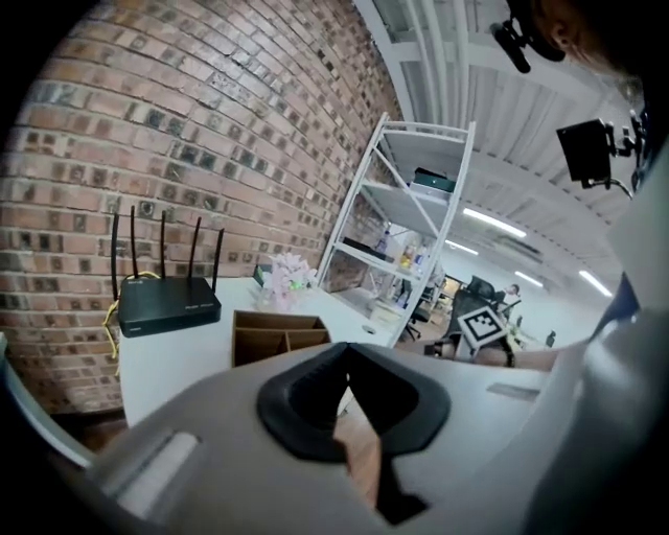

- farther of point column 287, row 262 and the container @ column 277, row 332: point column 287, row 262
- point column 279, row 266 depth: 0.455 m
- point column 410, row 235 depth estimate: 1.823 m
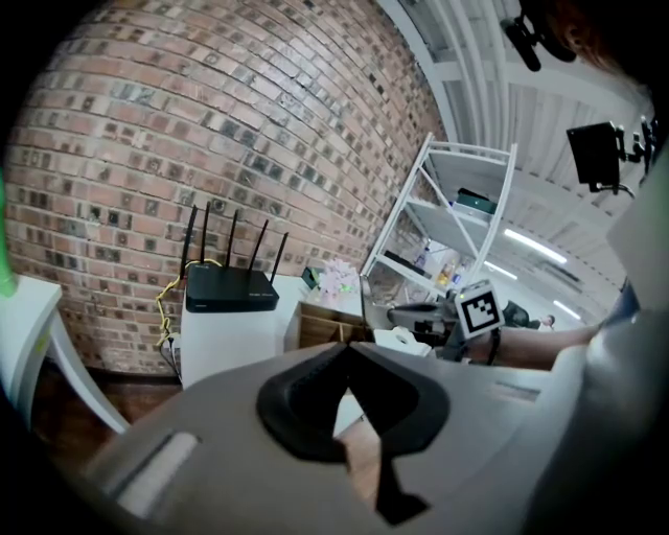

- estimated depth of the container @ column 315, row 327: 0.322 m
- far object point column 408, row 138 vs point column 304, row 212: point column 408, row 138
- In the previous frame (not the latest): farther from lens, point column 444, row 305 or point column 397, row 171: point column 444, row 305
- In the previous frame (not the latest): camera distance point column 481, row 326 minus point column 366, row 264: -1.537 m
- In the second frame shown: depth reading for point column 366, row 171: 0.734 m
